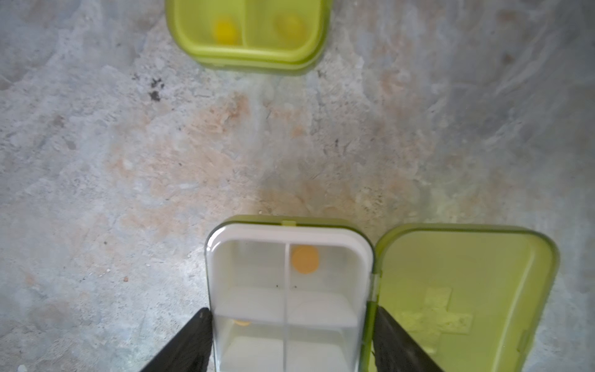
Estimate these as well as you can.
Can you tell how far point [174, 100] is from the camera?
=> ~11.6 centimeters.
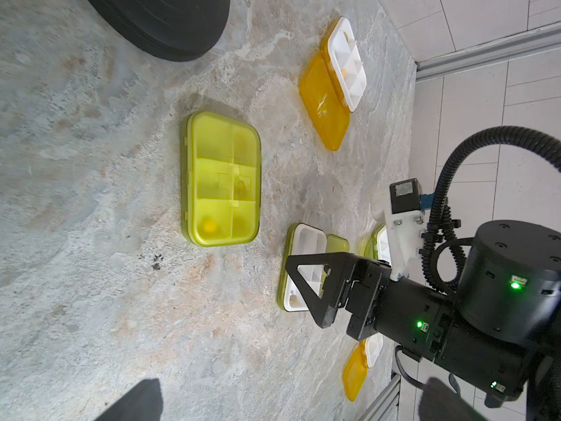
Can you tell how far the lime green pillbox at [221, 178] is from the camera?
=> ~21.3 centimeters.
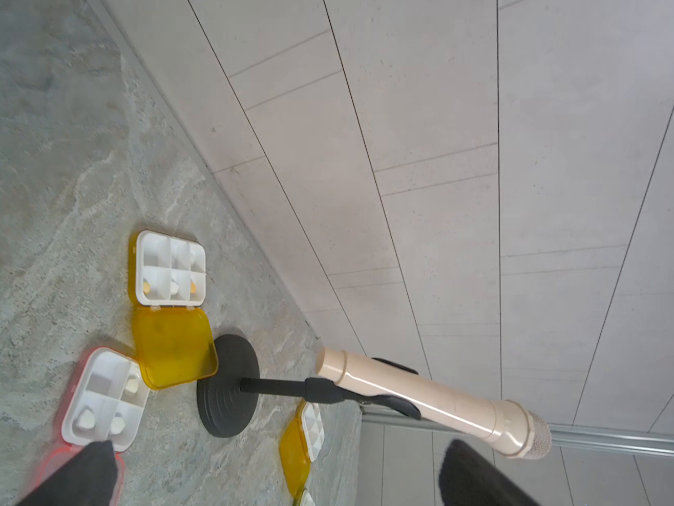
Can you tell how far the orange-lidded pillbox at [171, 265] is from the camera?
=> ~31.0 centimeters.
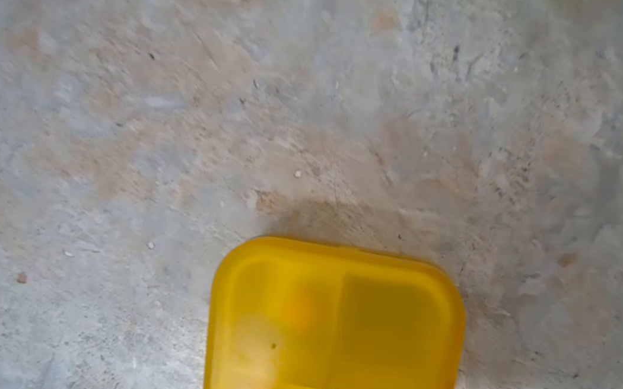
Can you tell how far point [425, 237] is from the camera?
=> ~12.1 centimeters.
